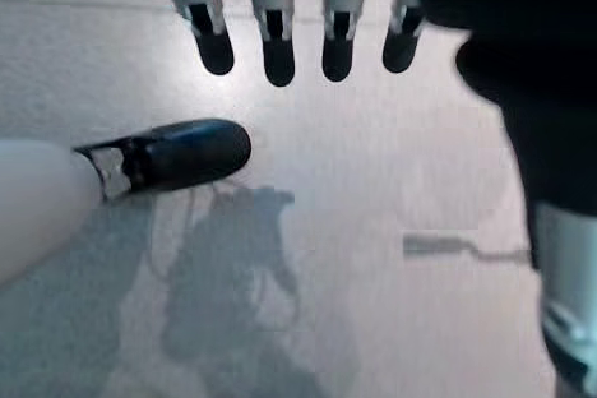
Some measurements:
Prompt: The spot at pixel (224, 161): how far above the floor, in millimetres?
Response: It's 18mm up.

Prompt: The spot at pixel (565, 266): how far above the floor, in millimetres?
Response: Its height is 350mm.

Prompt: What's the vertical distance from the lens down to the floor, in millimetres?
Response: The camera is at 471mm.

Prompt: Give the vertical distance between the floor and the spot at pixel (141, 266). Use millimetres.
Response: Its height is 0mm.

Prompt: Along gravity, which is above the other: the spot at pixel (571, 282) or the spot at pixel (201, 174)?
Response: It's the spot at pixel (571, 282).

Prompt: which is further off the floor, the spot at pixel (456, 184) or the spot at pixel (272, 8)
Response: It's the spot at pixel (272, 8).

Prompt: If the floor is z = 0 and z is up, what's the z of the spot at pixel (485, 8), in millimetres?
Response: It's 397mm up.

